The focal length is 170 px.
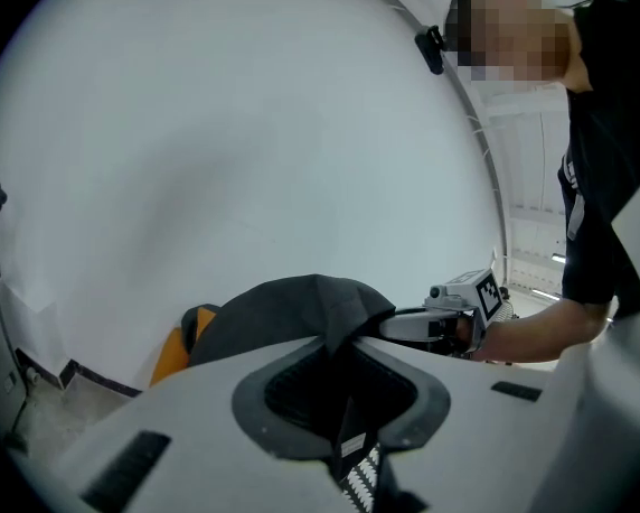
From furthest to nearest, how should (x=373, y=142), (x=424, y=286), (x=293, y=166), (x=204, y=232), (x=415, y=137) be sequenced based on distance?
(x=424, y=286), (x=415, y=137), (x=373, y=142), (x=293, y=166), (x=204, y=232)

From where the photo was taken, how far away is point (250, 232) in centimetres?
52.1

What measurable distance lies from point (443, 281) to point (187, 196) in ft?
5.530

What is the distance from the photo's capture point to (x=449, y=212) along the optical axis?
3.383 ft

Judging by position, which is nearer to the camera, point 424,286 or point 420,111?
point 420,111

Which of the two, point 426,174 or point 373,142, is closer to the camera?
point 373,142

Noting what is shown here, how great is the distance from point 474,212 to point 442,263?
0.812 m

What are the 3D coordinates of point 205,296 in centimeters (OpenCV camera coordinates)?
(-37.0, 12.7, 48.7)

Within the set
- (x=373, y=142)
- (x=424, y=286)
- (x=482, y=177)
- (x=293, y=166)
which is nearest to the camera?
(x=293, y=166)

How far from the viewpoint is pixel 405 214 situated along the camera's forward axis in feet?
2.696

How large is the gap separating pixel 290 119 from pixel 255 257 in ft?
1.586

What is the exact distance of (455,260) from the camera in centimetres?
125.0

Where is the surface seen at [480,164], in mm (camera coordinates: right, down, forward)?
(1672, -988, 1187)

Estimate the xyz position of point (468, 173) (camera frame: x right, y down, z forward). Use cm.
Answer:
(131.0, -75.5, 108.6)

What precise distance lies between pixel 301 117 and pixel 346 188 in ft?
1.034

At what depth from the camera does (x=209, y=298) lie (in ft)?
1.622

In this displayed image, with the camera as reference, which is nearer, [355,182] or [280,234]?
[280,234]

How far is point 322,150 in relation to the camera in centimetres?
55.9

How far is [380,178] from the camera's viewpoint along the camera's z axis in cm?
69.9

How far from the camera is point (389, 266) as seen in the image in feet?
2.787

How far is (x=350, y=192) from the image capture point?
65.2cm

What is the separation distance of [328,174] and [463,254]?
158.4cm

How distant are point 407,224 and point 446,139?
790 mm
